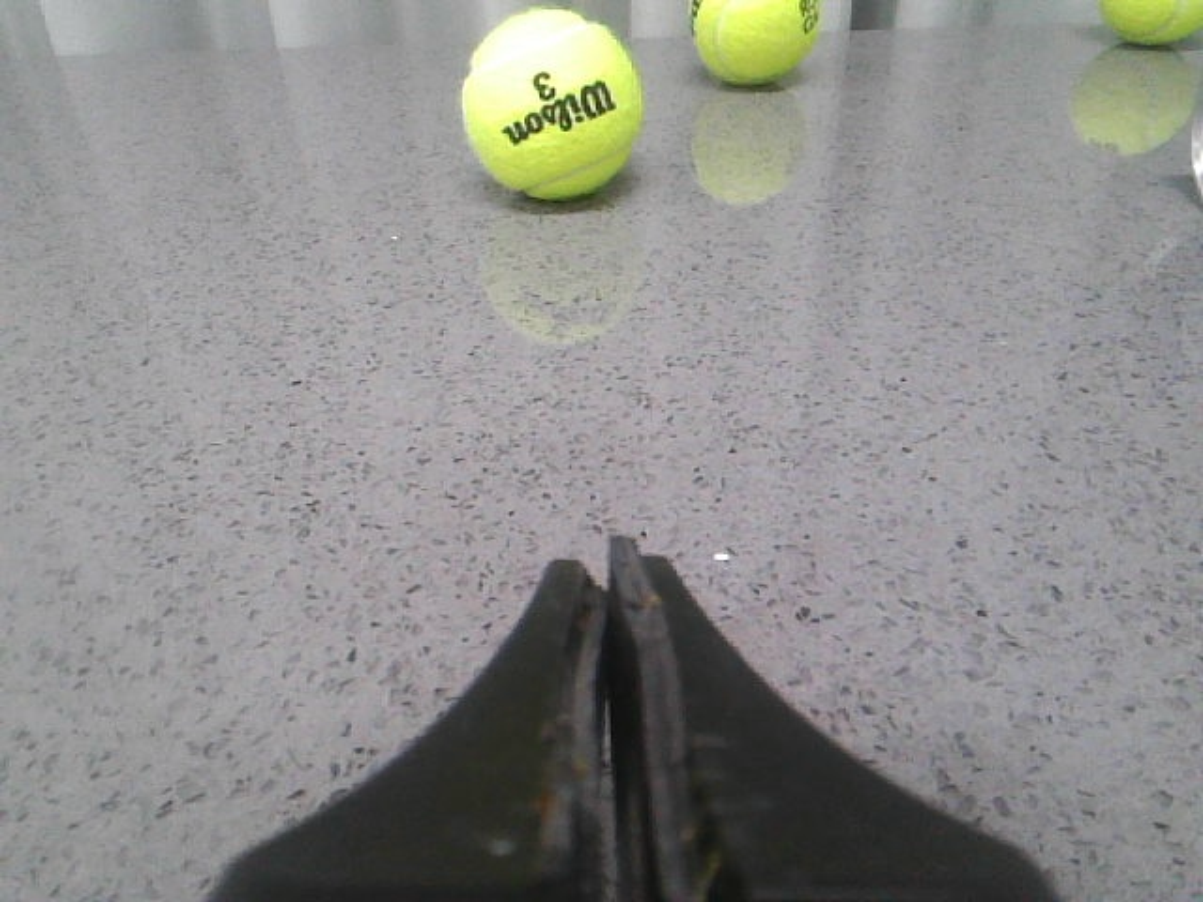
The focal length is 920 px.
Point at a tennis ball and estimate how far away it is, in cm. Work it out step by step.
Position in the image: (553, 94)
Edge pixels: (463, 103), (641, 103)
Size in the image = 641 - 463 = 178 px
Real size: about 6.6 cm
Depth = focal length * real size / size in the image = 920 * 6.6 / 178 = 34.1 cm
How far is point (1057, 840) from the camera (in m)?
0.141
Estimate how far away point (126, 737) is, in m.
0.162
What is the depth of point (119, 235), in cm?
35.2
